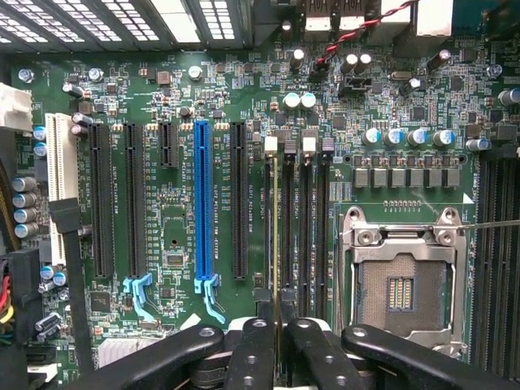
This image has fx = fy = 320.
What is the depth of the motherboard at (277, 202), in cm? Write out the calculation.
Real size ≈ 26.5 cm
Endpoints: (35, 216), (478, 192)
Apparent size = √((478 − 35)² + (216 − 192)²) = 444 px
Depth = focal length × real size / apparent size = 320 × 26.5 / 444 = 19.1 cm
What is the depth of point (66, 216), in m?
0.172
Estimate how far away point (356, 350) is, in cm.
9.4
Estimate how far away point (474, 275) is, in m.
0.189
